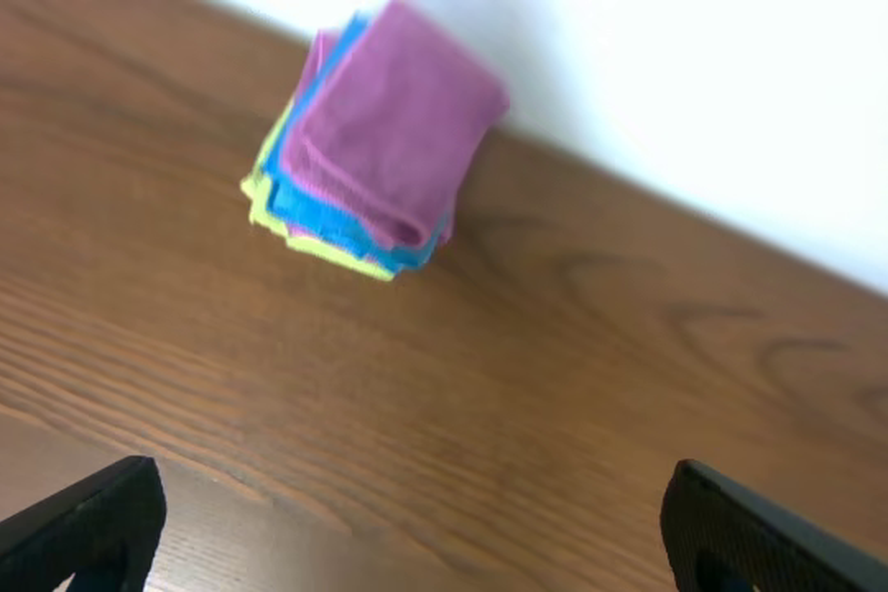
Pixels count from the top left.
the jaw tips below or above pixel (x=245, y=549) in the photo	above
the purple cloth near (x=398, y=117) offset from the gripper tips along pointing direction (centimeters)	27.1
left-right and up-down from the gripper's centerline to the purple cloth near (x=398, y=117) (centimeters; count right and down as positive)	(-0.6, -2.7)
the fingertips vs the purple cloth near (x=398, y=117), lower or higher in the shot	lower
